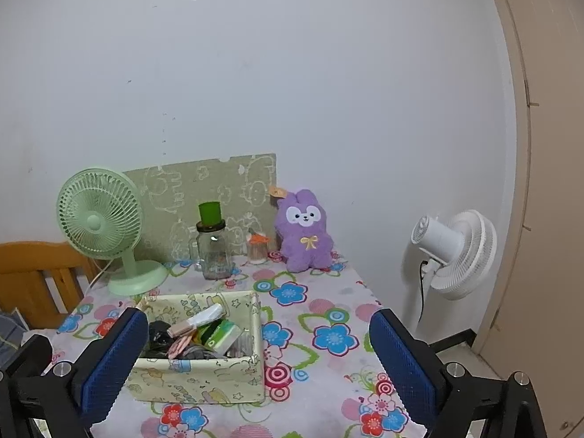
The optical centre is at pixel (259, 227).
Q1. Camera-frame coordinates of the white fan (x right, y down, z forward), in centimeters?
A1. (60.6, 4.5, 65.4)

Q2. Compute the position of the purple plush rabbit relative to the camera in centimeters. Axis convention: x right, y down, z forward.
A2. (10.8, -2.7, 69.2)

